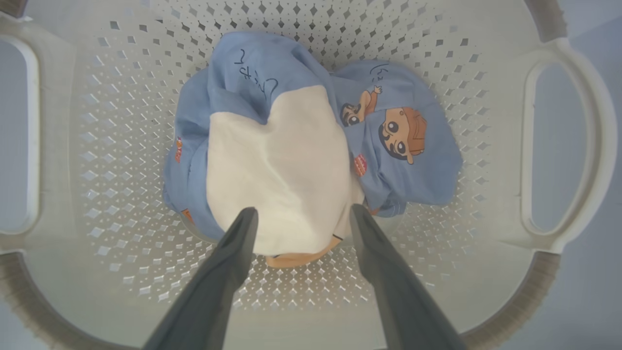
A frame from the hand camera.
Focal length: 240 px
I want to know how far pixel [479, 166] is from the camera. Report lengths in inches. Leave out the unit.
6
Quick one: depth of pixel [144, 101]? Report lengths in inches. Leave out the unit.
7
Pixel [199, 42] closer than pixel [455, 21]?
No.
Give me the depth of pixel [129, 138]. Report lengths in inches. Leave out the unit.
7
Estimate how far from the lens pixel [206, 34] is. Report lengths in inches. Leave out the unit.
7
